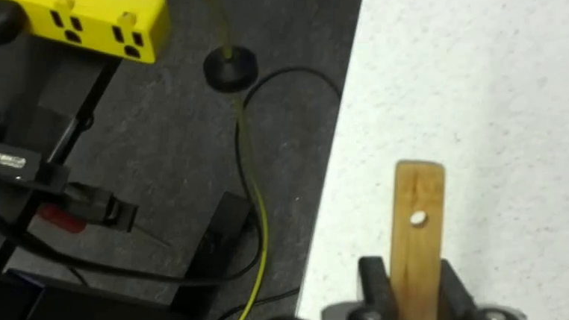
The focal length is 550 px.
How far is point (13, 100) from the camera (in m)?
0.360
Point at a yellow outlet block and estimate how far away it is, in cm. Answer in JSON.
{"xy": [78, 10], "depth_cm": 32.2}
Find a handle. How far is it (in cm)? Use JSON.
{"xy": [417, 253], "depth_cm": 14.8}
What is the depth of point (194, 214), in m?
1.202
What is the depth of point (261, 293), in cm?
117.1
